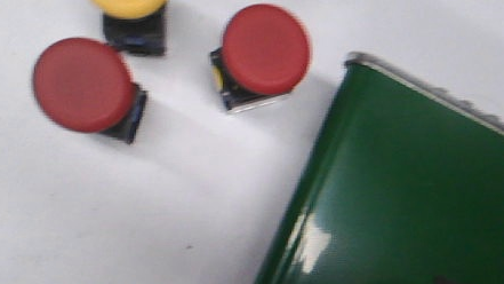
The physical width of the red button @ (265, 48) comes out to 3.7cm.
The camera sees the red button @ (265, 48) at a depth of 23.7cm.
